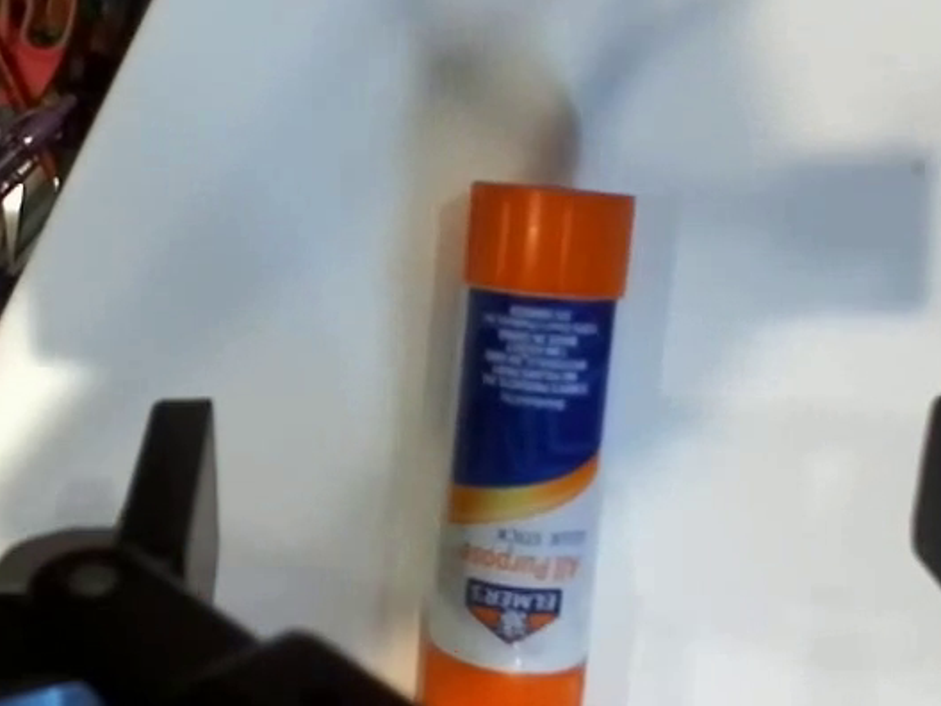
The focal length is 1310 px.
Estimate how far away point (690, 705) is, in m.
0.249
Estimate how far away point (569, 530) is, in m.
0.215
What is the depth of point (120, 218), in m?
0.224
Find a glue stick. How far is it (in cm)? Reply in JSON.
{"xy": [546, 266], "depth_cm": 21.0}
